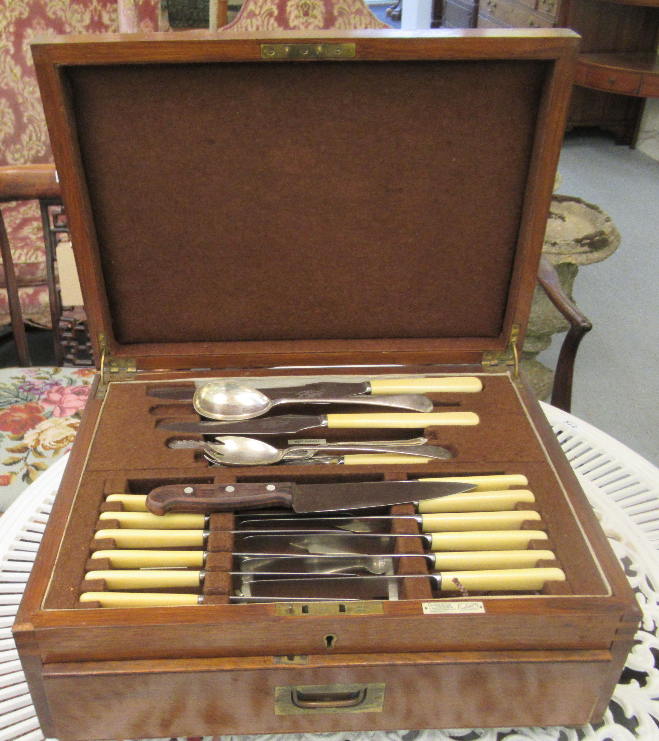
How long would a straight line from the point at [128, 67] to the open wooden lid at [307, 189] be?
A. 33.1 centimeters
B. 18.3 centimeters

B

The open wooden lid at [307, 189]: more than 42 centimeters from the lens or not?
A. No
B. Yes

B

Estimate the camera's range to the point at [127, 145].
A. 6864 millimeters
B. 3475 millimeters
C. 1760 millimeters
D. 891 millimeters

D

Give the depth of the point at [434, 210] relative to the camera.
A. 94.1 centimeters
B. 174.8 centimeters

A

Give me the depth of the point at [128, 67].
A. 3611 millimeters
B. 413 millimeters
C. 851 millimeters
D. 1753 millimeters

C

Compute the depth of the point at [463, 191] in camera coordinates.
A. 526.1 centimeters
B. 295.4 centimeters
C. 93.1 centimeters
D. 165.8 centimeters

C

